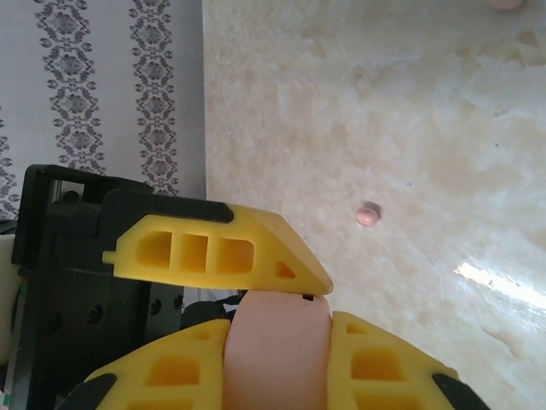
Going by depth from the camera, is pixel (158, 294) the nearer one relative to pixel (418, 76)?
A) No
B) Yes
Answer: B) Yes
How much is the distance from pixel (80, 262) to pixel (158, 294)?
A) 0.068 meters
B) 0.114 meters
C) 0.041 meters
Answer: C) 0.041 meters
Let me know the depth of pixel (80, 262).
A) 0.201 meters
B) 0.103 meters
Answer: B) 0.103 meters
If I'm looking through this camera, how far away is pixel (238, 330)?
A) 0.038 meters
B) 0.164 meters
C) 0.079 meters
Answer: C) 0.079 meters
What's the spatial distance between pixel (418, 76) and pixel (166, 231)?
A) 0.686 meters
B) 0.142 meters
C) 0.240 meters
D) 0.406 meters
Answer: C) 0.240 meters
